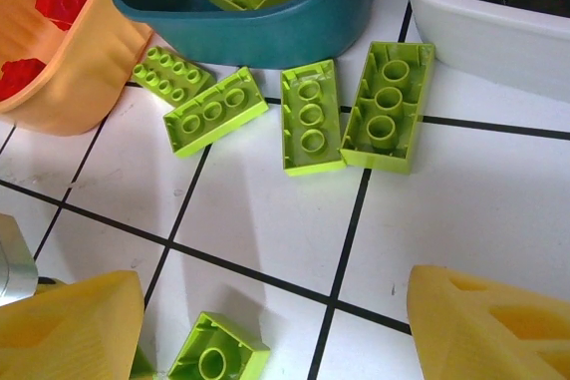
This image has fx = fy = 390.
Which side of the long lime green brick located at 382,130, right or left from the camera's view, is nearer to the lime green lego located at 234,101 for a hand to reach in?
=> left
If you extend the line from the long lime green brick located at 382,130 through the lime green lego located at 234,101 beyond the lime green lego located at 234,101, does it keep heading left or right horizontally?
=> left
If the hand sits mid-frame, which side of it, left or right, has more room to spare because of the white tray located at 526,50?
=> left
